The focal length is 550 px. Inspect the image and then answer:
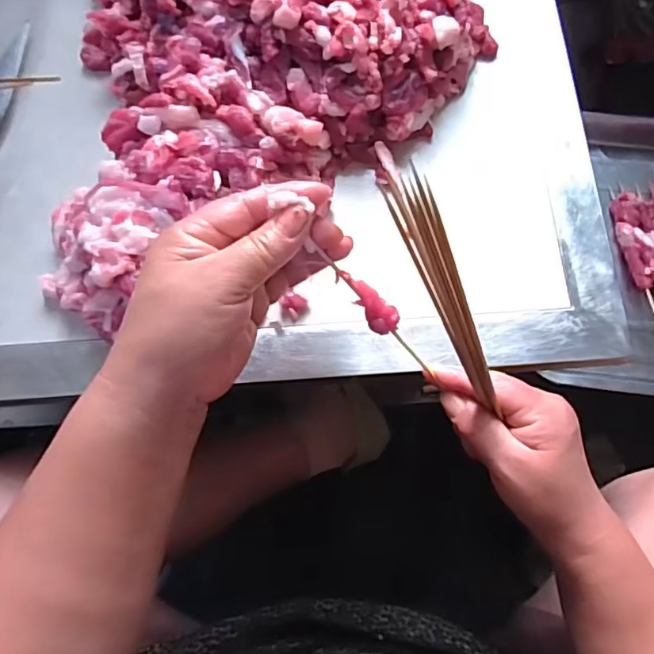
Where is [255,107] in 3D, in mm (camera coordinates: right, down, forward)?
(-48, -156, 383)

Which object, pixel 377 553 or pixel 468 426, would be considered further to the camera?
pixel 377 553

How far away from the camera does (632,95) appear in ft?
2.68

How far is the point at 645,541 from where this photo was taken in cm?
38.5

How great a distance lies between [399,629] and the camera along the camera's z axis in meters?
0.43

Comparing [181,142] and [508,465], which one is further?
[181,142]

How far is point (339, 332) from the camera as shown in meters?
0.38

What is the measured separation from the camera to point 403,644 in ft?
1.37

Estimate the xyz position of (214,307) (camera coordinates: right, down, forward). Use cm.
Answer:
(-5.1, -1.0, 26.3)

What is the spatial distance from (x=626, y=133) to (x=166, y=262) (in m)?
0.67

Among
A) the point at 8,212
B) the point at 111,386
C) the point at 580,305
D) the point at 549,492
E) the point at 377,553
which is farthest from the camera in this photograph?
the point at 377,553

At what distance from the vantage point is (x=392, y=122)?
1.292 ft

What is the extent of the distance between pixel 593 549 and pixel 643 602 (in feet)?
0.14

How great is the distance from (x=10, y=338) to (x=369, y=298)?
253 millimetres

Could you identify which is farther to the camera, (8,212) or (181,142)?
(8,212)

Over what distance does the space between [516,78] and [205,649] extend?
0.51 meters

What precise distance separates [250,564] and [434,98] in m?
0.64

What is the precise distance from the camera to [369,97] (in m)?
0.38

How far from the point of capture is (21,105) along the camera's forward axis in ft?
1.47

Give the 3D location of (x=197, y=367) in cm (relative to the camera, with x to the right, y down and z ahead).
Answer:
(-6.1, 1.8, 27.6)

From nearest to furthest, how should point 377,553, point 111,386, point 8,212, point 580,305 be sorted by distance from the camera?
point 111,386
point 580,305
point 8,212
point 377,553

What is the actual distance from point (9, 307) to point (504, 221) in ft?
1.19

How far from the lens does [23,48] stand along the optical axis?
1.530ft
